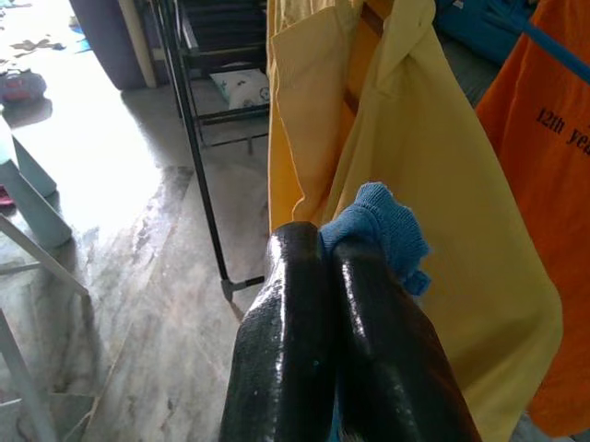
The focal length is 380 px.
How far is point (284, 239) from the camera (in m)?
0.084
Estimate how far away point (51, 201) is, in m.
1.140
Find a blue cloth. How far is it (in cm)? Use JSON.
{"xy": [373, 218], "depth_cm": 8.7}
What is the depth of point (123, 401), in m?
0.759
